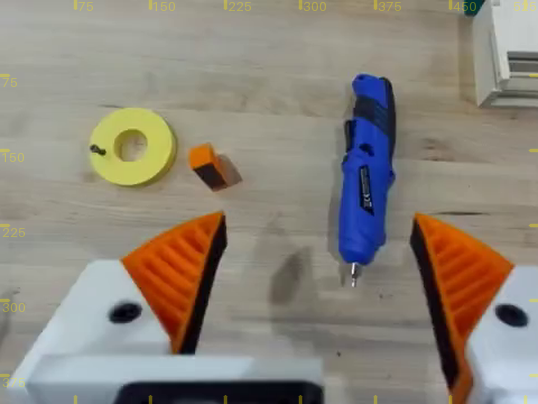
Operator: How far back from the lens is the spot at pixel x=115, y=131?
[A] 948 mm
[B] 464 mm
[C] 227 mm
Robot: [B] 464 mm
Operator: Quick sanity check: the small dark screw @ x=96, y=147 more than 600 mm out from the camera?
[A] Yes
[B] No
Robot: [B] No
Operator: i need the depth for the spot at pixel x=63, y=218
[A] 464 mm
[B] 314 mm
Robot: [A] 464 mm
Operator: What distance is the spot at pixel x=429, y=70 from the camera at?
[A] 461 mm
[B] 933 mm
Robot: [A] 461 mm
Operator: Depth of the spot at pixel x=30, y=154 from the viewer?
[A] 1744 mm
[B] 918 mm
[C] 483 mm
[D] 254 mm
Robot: [C] 483 mm
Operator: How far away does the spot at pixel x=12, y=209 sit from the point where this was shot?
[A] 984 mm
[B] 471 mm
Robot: [B] 471 mm
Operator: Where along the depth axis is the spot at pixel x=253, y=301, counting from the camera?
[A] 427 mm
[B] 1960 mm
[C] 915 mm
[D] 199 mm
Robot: [A] 427 mm
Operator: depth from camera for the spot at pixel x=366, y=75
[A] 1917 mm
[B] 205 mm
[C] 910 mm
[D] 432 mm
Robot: [D] 432 mm
